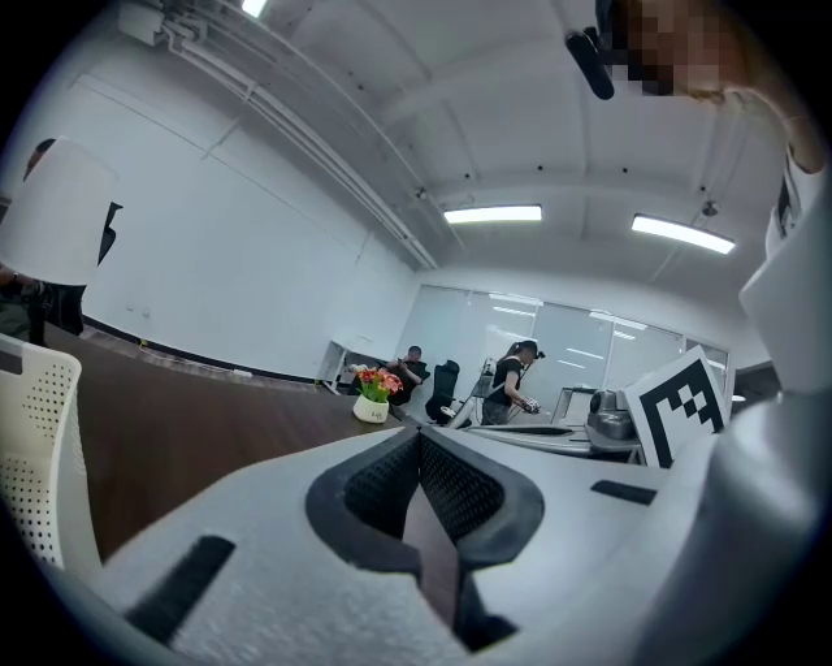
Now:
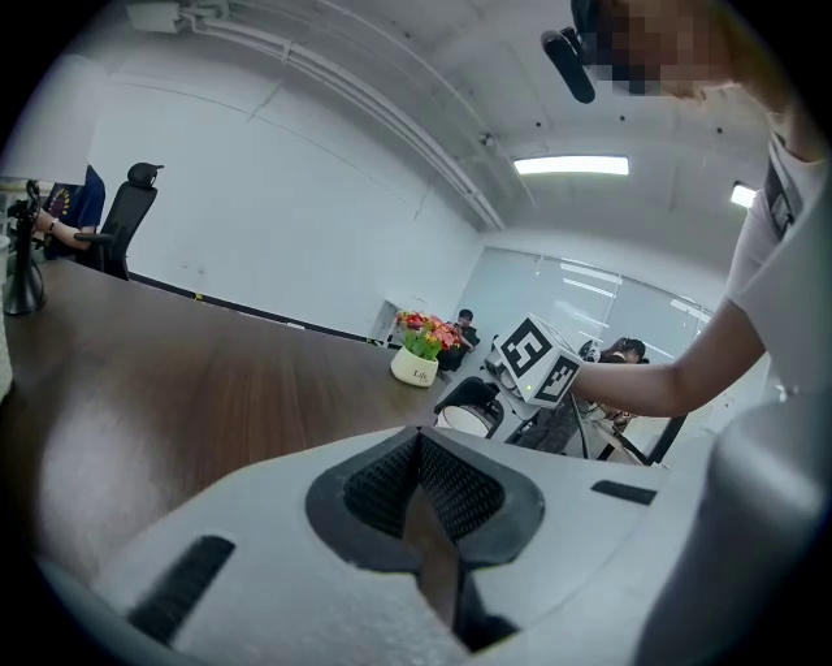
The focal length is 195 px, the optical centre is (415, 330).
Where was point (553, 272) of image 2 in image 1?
[482, 303]
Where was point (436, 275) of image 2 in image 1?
[378, 313]
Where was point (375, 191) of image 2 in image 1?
[319, 238]
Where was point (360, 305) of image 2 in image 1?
[308, 347]
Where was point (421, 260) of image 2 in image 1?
[364, 301]
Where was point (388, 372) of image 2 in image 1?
[351, 415]
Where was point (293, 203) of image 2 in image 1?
[240, 248]
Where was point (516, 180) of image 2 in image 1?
[447, 227]
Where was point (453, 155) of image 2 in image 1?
[391, 203]
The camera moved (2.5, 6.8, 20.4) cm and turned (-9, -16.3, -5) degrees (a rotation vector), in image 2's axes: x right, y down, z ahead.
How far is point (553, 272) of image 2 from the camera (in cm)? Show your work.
Match in image 1: (482, 303)
Lens distortion: too large to triangulate
Depth by eye ≈ 227.8 cm
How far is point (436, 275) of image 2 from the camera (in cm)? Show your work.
Match in image 1: (378, 313)
Lens distortion: small
Without the rotation = (378, 313) rotated by (9, 16.3, 5) degrees = (437, 281)
Parallax in y = 281 - 275 = 6 px, too small to triangulate
Depth by eye ≈ 311.9 cm
